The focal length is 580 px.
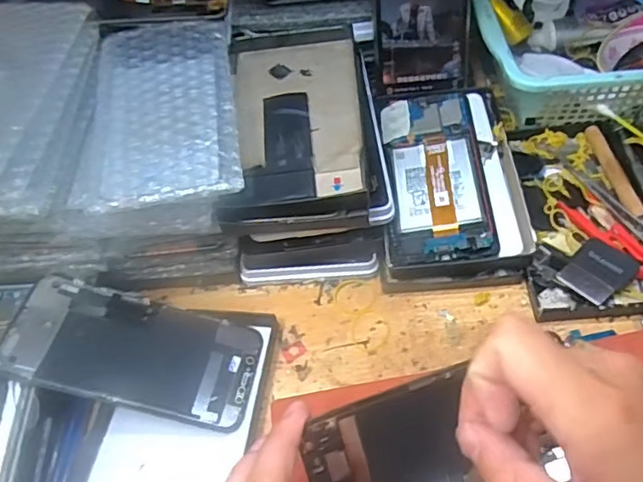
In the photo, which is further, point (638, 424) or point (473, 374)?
point (473, 374)

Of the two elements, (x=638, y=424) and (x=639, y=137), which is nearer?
(x=638, y=424)

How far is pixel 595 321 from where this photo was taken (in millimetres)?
375

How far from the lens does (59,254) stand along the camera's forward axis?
38.5 centimetres

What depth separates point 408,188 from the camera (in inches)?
16.48

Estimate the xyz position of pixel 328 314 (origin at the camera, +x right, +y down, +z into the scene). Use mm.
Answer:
(5, 51, 401)

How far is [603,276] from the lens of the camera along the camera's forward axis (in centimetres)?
37.5

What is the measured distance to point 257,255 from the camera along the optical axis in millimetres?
411

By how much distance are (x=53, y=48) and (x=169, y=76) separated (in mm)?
75

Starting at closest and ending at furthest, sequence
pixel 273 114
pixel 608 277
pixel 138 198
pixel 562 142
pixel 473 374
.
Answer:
pixel 473 374 < pixel 138 198 < pixel 608 277 < pixel 273 114 < pixel 562 142

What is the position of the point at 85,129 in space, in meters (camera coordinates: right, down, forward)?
(-0.153, -0.072, 0.384)

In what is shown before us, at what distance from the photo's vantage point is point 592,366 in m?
0.208

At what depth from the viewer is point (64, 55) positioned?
387mm

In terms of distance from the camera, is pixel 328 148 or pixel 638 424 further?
pixel 328 148

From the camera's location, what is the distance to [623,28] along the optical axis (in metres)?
0.478

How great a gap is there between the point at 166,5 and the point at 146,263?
0.192 m

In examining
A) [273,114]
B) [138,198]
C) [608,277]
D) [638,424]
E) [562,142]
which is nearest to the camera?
[638,424]

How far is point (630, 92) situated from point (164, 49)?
1.131ft

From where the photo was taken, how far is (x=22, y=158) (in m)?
0.341

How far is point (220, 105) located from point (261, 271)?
11.8 centimetres

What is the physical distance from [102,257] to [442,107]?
277 millimetres

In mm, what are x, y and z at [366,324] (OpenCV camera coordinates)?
(31, 57, 392)

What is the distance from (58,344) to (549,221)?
337 millimetres
